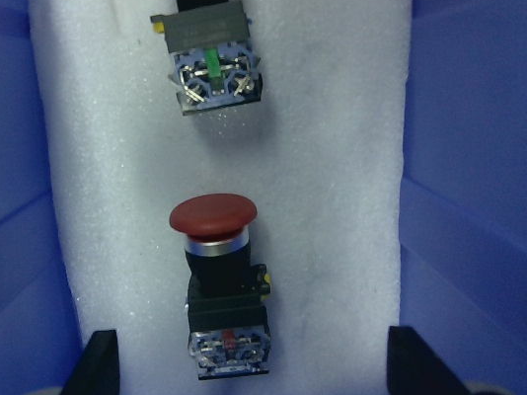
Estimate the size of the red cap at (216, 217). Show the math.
Real size: about 3.6 cm
Endpoints: (170, 217), (255, 217)
Size in the image = 255 - 170 = 85 px
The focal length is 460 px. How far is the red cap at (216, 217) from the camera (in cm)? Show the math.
Depth = focal length * real size / size in the image = 460 * 3.6 / 85 = 19.5 cm
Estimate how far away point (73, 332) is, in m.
0.240
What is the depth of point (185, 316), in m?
0.241
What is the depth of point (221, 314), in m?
0.201
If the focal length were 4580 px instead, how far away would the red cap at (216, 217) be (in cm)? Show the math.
Depth = focal length * real size / size in the image = 4580 * 3.6 / 85 = 194.0 cm
